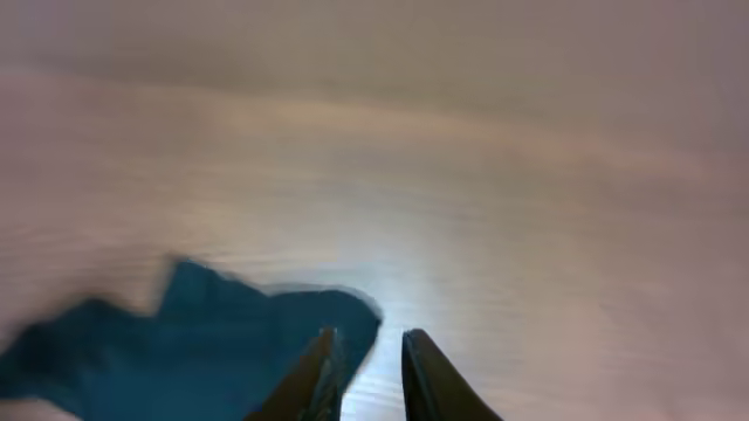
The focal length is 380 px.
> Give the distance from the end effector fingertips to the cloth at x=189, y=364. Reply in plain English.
The Euclidean distance from the gripper fingertips to the cloth is 14.3 in.
